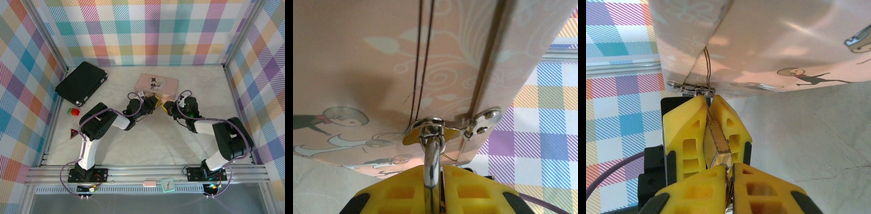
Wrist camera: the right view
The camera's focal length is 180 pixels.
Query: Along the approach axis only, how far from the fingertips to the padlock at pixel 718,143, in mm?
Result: 10 mm.
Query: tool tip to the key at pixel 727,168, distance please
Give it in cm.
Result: 0.7 cm.
